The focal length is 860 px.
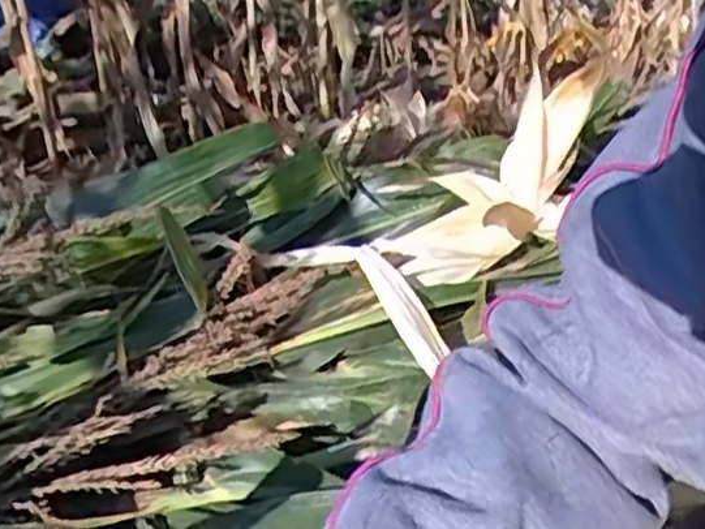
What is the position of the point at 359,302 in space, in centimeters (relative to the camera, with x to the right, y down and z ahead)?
(0.8, 4.7, 104.5)

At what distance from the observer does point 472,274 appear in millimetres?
1047

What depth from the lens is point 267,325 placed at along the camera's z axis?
100.5cm

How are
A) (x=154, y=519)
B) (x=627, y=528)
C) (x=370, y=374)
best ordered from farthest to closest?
(x=370, y=374)
(x=154, y=519)
(x=627, y=528)

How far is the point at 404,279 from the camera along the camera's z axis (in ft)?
3.360

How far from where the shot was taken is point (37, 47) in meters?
2.607

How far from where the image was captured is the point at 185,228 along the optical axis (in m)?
1.185

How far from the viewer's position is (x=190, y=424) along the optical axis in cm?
99.1

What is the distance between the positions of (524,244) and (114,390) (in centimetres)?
51.9

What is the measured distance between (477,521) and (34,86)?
272.1cm

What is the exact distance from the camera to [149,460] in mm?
849

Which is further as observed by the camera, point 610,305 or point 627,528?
point 627,528

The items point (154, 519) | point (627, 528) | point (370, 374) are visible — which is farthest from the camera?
point (370, 374)

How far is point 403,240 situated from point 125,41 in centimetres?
197.3

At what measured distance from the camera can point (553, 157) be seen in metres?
1.063

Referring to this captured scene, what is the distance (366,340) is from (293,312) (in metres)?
0.095

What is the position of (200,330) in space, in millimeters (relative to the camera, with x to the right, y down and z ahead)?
(-172, 74, 975)

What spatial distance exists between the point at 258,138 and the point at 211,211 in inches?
5.74

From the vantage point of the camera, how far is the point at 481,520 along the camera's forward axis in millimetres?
328

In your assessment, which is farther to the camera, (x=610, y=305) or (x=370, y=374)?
(x=370, y=374)

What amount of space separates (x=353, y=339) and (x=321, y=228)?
0.745 ft

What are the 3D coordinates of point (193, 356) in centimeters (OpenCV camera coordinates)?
(-17.6, 10.2, 96.1)

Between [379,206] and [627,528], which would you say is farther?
[379,206]
